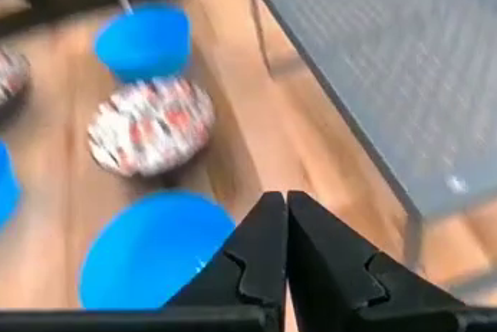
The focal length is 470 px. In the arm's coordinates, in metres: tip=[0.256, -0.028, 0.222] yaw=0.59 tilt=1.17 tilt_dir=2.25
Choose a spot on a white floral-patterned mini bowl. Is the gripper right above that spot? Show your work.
White floral-patterned mini bowl: pixel (151, 127)
Where the gripper would land: below the image
Gap right in the image: about -0.156 m
Gap up in the image: about 0.280 m
Image right, in the arm's axes = (cos(yaw), sin(yaw)) = (cos(0.59), sin(0.59)) = (0.831, 0.556)
Image up, in the arm's axes = (-sin(yaw), cos(yaw)) = (-0.556, 0.831)
Move = gap right * image right + gap up * image up = -0.156 * (0.831, 0.556) + 0.280 * (-0.556, 0.831) = (-0.285, 0.146) m
Target = tip + move = (0.256, -0.028) + (-0.285, 0.146) = (-0.029, 0.118) m
Distance to move = sqrt((-0.285)^2 + 0.146^2) = 0.320 m
Lined up (within 0.02 m)? 0.320 >= 0.02, so no
